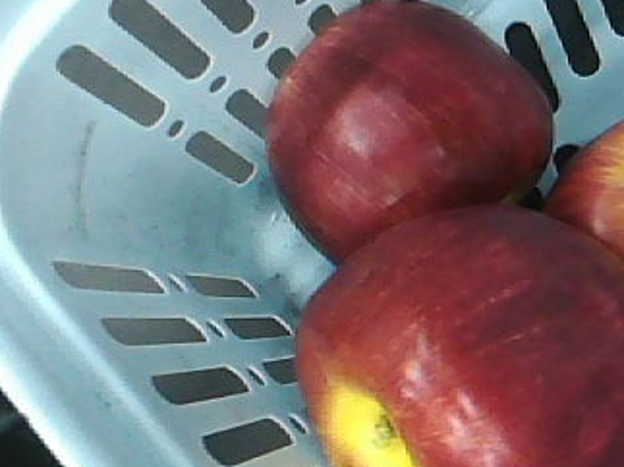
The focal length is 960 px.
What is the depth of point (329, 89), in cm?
25.3
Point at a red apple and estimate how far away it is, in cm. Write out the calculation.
Position in the image: (402, 116)
Endpoints: (269, 161), (524, 70)
Apparent size = √((524 - 269)² + (161 - 70)²) = 271 px
Physical size ≈ 7.8 cm
Depth = focal length × physical size / apparent size = 960 × 7.8 / 271 = 27.6 cm
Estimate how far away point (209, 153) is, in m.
0.28
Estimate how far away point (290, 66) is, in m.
0.26
